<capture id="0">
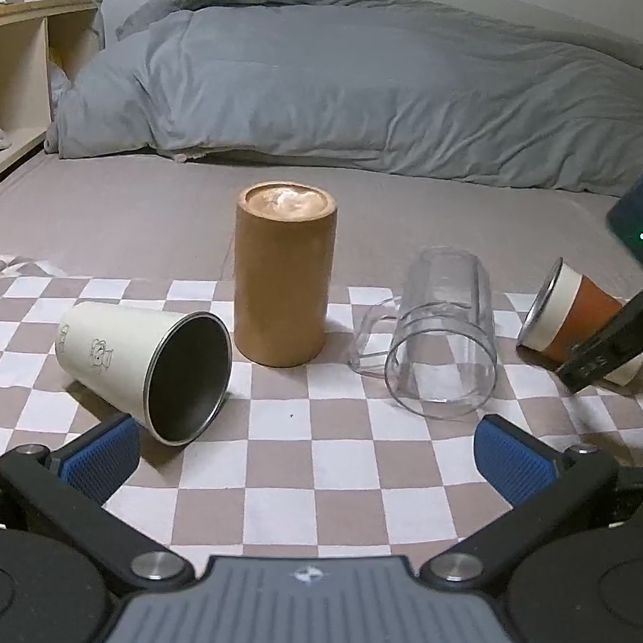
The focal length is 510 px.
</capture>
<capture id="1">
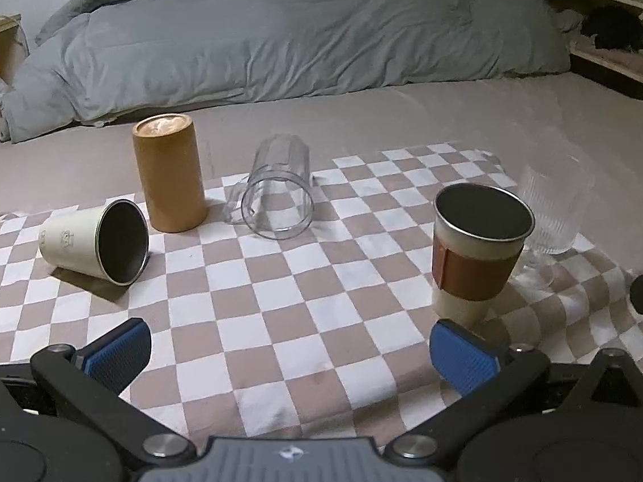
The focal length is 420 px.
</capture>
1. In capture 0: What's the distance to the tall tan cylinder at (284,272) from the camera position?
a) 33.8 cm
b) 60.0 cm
a
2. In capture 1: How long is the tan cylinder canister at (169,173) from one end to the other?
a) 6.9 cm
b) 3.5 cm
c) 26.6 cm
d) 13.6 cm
d
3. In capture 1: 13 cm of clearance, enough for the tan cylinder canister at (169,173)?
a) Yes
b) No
a
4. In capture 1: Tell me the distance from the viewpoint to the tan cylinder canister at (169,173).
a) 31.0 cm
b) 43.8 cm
b
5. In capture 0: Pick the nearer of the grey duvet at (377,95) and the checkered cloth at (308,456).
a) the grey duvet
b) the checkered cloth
b
